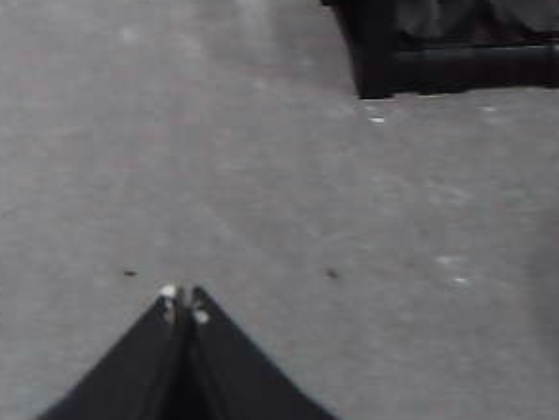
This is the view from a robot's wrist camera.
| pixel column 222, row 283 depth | 31.3 centimeters |
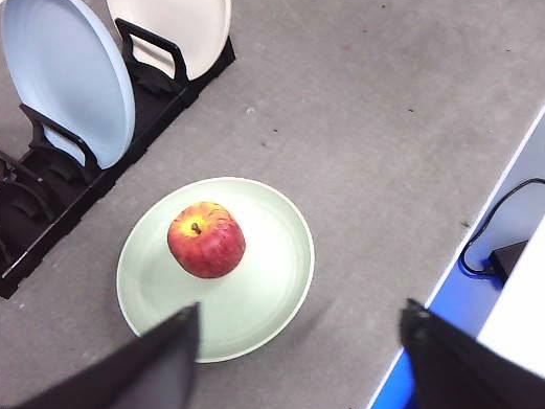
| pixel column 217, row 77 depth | 64.6 centimeters |
